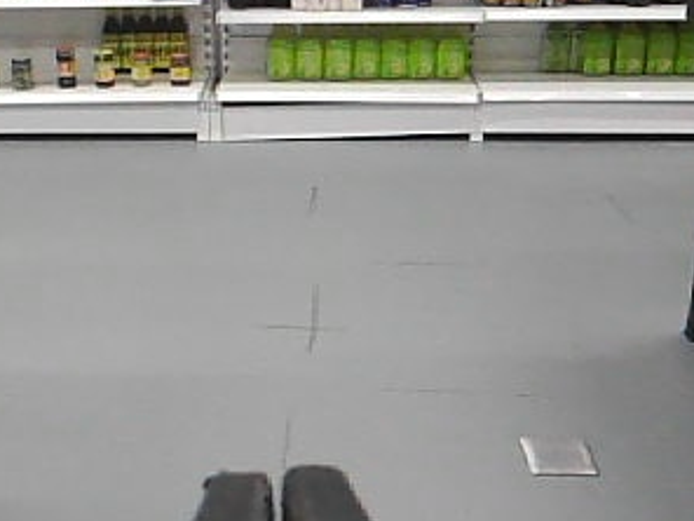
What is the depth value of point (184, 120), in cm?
393.6 cm.

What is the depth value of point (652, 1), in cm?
395.3 cm.

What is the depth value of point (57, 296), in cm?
266.4 cm.

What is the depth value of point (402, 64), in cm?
406.9 cm.

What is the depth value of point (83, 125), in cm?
393.8 cm.

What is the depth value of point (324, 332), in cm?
249.7 cm.

